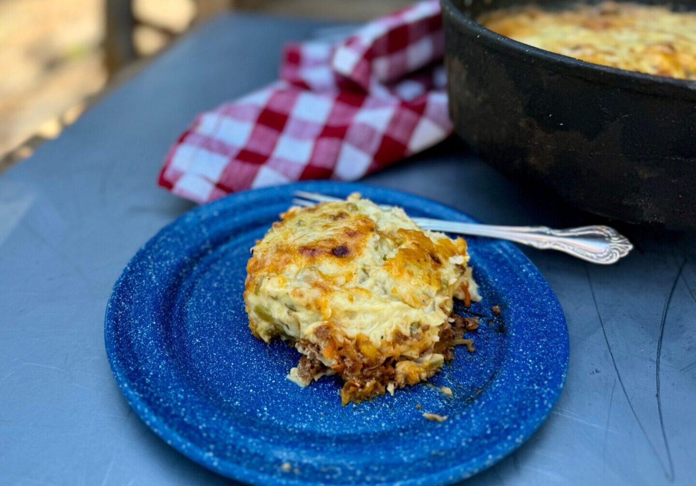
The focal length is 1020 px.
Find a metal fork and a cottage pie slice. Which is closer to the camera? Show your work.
Metal fork: pixel (526, 235), depth ≈ 55.7 cm
Cottage pie slice: pixel (359, 295), depth ≈ 46.4 cm
Compare the depths: 46.4 < 55.7
Answer: cottage pie slice
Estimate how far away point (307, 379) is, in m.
0.469
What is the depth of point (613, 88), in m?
0.478
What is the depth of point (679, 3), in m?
0.663
